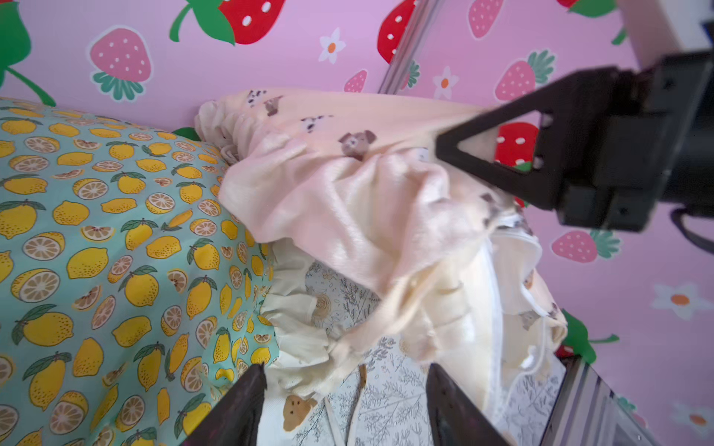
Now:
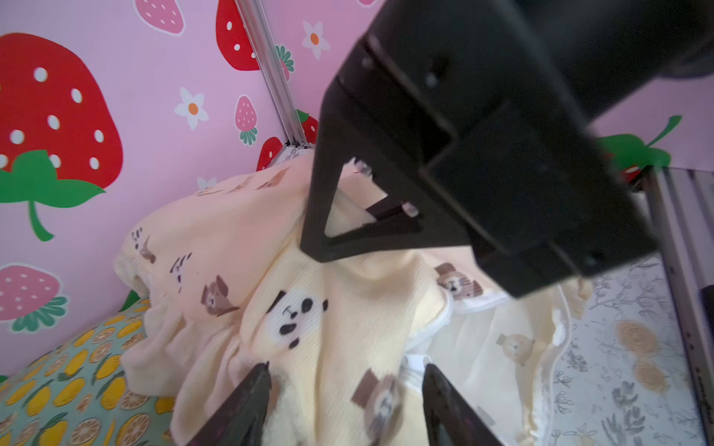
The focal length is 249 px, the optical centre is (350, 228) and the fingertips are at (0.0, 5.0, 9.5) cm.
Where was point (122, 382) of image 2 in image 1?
[199, 189]
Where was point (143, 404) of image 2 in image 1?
[215, 216]
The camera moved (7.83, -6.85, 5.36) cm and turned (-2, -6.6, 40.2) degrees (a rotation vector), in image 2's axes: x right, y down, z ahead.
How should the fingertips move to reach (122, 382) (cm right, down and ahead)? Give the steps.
Match in image 1: (199, 189)
Lens distortion: small
Corrected for the turn = (199, 189) rotated by (2, 6.6, -40.2) degrees = (241, 274)
Parallax in x = 241 - 122 = 119 px
Pixels from centre = 241 - 350 = -109 px
Depth = (focal length * move right - pixels from centre * move ahead) / parallax = (249 * 7.83 - (-109) * 5.36) / 119 = (1949.67 - (-584.24)) / 119 = 2533.91 / 119 = 21.3 cm
Right of the camera ~ -19.6 cm
Down from the camera ~ 12.3 cm
Offset = (right, down, depth) - fingertips = (-19.6, 12.3, 21.3) - (0.0, 5.0, 9.5) = (-19.6, 7.3, 11.8) cm
Is that point where the fingertips would close? no
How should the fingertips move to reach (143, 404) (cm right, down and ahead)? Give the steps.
Match in image 1: (215, 216)
Lens distortion: small
Corrected for the turn = (215, 216) rotated by (2, 6.6, -40.2) degrees = (268, 285)
Parallax in x = 268 - 143 = 125 px
Pixels from centre = 268 - 350 = -82 px
Depth = (focal length * move right - pixels from centre * move ahead) / parallax = (249 * 7.83 - (-82) * 5.36) / 125 = (1949.67 - (-439.52)) / 125 = 2389.19 / 125 = 19.1 cm
Right of the camera ~ -15.9 cm
Down from the camera ~ 12.7 cm
Offset = (right, down, depth) - fingertips = (-15.9, 12.7, 19.1) - (0.0, 5.0, 9.5) = (-15.9, 7.7, 9.6) cm
Is that point where the fingertips would close? no
